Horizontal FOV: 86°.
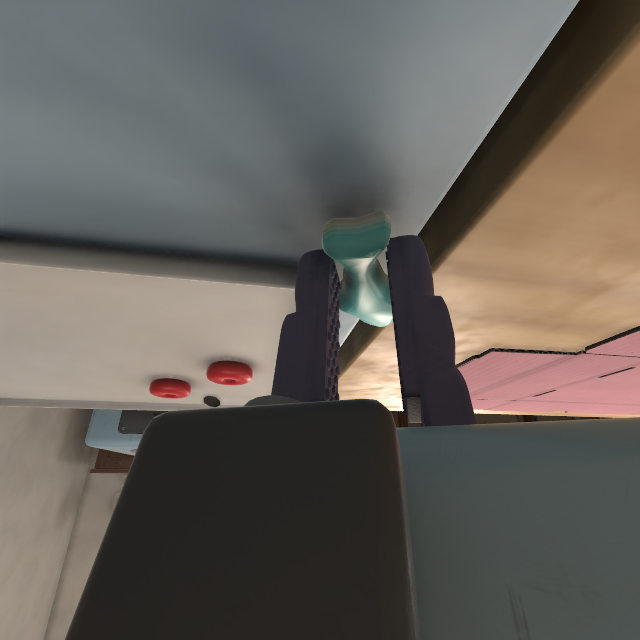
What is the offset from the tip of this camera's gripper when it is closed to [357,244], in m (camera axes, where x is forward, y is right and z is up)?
(-0.021, 0.005, 0.002)

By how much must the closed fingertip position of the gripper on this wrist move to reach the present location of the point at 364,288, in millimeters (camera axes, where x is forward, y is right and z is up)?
(-2, 9, -8)

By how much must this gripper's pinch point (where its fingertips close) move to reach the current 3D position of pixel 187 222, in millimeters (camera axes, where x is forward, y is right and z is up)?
(3, -53, 15)

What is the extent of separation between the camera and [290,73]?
76mm

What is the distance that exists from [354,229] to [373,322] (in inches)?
2.06

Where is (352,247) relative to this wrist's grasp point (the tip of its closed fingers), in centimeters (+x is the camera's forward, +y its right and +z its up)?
(-2.0, 0.3, 0.2)

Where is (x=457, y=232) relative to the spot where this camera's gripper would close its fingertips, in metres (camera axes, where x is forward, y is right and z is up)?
(0.013, 0.047, 0.015)

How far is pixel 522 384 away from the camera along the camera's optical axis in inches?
12.59

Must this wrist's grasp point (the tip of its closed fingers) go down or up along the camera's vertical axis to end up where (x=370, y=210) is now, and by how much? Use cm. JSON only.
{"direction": "up", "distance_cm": 1.8}

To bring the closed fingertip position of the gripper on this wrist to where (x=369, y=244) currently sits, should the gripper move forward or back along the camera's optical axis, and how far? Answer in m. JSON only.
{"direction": "back", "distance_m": 0.021}

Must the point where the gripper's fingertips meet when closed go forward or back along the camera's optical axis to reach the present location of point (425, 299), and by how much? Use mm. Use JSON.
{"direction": "back", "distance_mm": 30}

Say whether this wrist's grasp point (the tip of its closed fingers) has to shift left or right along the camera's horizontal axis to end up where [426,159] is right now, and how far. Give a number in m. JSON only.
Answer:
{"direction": "right", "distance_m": 0.024}

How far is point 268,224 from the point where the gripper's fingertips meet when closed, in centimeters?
2.9

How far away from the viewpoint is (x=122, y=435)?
51.8 cm

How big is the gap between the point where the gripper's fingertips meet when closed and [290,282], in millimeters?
28

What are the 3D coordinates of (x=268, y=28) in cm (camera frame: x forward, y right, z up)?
(6.9, -1.0, 5.9)

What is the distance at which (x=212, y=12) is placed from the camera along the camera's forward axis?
0.217 ft

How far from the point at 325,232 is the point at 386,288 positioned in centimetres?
3.6

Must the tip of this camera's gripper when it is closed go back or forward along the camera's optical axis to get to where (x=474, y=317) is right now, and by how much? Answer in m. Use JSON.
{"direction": "forward", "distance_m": 0.075}
